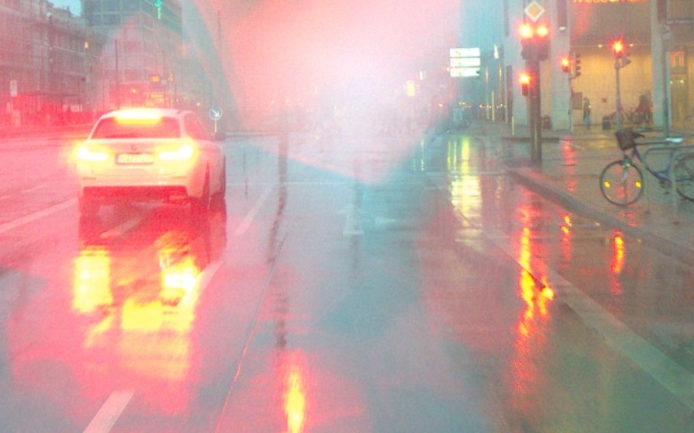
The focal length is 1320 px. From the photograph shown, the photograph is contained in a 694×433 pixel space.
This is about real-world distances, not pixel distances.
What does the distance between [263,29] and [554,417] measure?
32653 mm

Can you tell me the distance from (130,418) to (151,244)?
11688mm

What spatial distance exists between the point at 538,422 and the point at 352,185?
46.7 m

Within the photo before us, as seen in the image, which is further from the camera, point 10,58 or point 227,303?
point 10,58

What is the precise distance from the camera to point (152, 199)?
1828 centimetres

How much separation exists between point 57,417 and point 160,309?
11.6 metres

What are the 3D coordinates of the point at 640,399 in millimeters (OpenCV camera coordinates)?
(7263, 4296, 32764)

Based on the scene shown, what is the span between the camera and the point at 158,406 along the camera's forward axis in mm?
7118

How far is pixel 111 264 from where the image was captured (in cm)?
1831

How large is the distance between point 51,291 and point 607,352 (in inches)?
725

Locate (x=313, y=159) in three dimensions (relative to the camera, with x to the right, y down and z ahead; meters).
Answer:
(-1.59, -2.60, 62.15)

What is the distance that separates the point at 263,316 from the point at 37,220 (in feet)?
11.0

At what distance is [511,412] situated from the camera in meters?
33.4

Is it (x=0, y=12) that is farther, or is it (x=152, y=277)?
(x=0, y=12)

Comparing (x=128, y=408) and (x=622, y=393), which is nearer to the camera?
(x=128, y=408)

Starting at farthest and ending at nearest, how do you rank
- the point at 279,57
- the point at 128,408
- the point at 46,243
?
1. the point at 279,57
2. the point at 46,243
3. the point at 128,408

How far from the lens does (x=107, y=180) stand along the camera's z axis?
60.0ft

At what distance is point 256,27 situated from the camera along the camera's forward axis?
61.6 m

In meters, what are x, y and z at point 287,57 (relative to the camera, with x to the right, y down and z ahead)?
(-2.78, -7.16, 61.92)

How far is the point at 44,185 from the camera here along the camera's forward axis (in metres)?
18.3

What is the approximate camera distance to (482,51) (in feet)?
257

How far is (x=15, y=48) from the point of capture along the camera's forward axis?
32.9m

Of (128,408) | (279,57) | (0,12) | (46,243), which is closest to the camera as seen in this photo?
(128,408)
